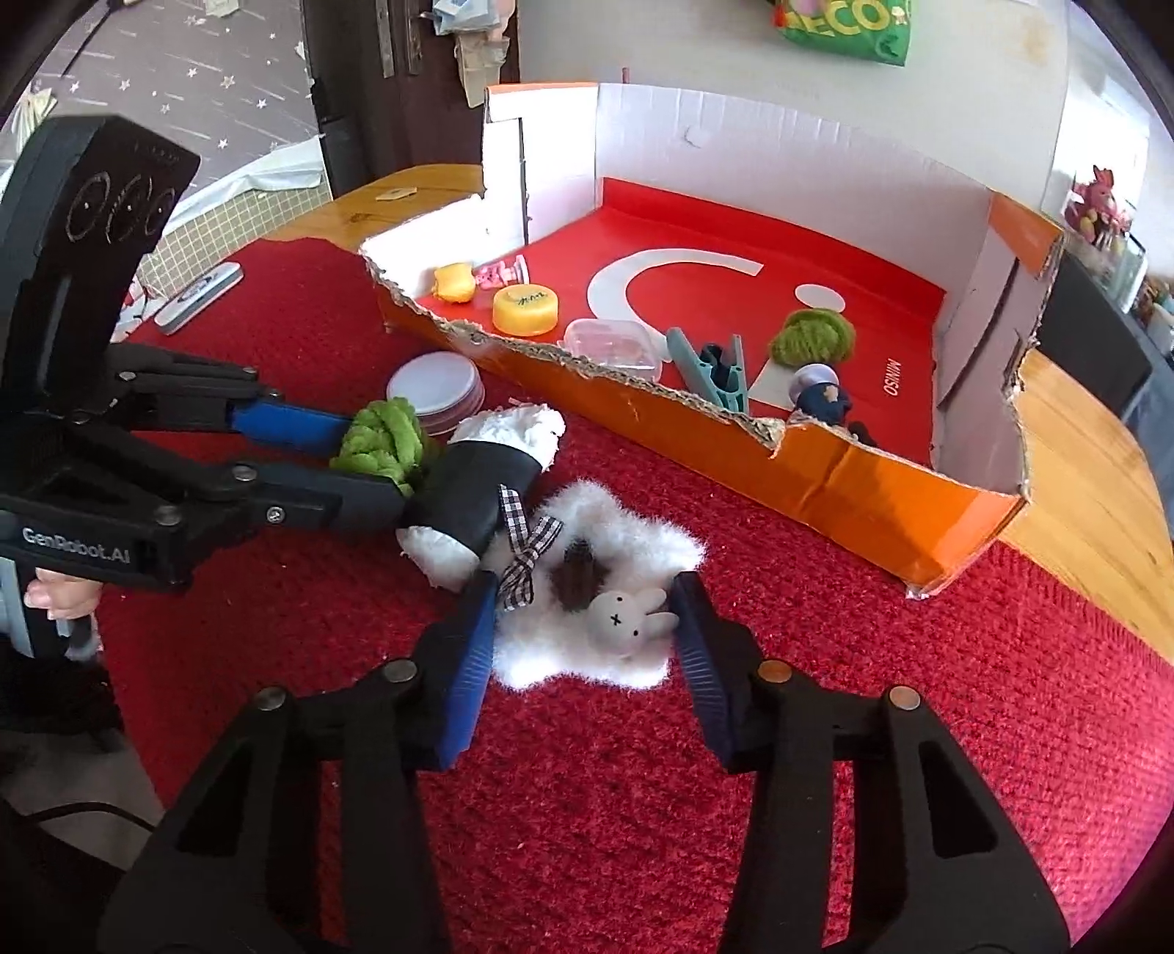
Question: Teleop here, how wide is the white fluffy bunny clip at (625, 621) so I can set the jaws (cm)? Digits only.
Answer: 1.9

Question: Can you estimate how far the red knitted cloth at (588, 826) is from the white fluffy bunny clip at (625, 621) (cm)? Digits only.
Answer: 5.3

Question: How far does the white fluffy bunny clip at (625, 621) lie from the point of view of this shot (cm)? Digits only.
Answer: 10.3

